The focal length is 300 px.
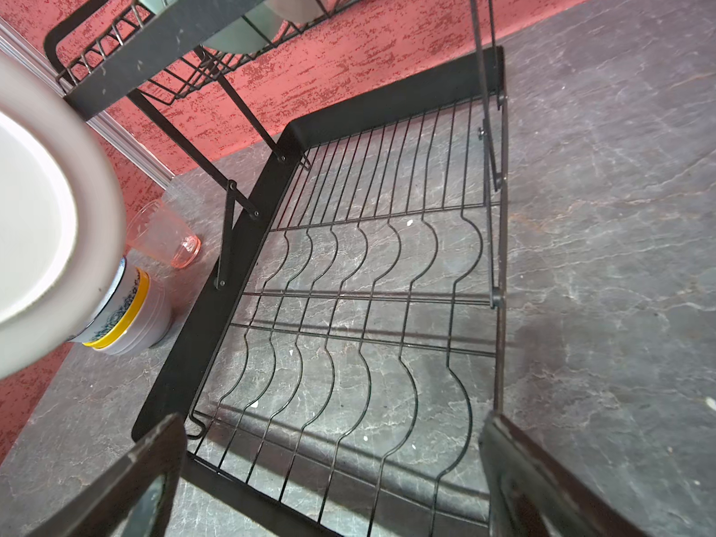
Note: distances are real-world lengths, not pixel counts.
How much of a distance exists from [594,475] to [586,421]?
0.026 meters

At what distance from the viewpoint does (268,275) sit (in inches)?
14.00

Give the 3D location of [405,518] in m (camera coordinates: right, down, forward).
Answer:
(0.030, 0.155, 0.208)

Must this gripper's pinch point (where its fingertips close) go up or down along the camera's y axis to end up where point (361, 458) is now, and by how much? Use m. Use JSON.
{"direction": "down", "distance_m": 0.087}

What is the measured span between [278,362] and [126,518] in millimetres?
238

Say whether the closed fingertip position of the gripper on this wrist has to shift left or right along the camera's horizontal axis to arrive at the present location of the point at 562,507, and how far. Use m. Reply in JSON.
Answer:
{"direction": "right", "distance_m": 0.051}

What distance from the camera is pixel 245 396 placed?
0.302 m

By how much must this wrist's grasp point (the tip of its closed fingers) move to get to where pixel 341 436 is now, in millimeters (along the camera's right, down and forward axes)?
(-4, 72, 140)

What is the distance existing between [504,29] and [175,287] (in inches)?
24.28

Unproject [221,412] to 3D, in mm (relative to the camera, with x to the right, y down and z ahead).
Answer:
(-140, 137, 299)

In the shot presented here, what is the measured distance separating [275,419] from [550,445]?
0.212 meters

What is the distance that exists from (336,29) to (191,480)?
22.01 inches

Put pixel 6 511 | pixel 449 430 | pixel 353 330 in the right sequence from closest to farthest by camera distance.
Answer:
pixel 449 430 → pixel 353 330 → pixel 6 511

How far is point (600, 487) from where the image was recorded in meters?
0.183

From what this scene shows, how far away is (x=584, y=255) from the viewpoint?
245 millimetres

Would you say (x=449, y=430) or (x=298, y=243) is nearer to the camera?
(x=449, y=430)

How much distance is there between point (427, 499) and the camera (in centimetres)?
20.9

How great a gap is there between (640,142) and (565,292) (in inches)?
5.72

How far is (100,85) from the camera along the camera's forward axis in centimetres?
16.9

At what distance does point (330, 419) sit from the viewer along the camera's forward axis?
0.259 metres

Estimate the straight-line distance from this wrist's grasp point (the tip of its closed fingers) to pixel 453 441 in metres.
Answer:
0.158

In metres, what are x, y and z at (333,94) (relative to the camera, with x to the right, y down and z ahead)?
(-0.048, -0.302, 0.550)

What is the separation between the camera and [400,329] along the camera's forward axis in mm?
267

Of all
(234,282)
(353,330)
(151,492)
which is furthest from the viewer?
(234,282)

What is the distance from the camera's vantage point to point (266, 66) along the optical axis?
0.518 m

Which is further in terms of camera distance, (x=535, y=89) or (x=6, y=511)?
(x=6, y=511)
